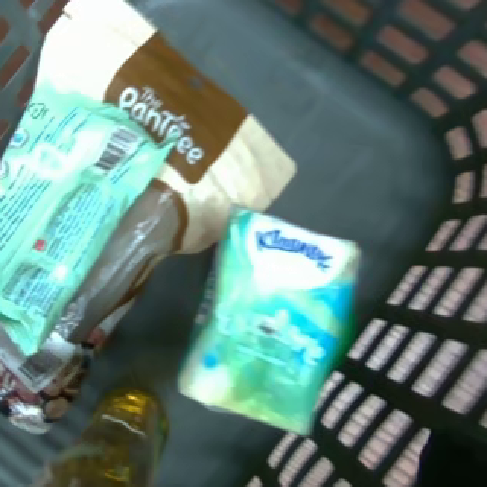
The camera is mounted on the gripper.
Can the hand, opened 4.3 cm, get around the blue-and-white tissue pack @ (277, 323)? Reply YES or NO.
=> NO.
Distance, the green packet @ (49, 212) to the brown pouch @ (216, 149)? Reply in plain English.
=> Roughly 9.3 cm in a straight line.
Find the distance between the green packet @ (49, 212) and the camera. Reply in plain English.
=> The depth is 23.8 cm.
